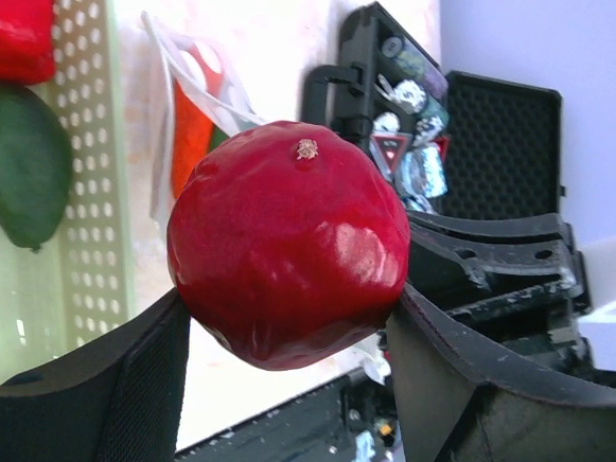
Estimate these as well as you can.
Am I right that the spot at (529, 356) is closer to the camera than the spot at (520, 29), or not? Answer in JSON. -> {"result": true}
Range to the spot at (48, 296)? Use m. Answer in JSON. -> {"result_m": 0.308}
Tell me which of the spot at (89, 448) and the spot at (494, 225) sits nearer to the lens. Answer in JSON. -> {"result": "spot at (89, 448)"}
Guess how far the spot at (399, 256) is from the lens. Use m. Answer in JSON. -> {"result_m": 0.120}
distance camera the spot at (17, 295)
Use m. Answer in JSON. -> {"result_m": 0.292}
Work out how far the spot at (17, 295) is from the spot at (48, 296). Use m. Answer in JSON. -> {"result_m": 0.020}
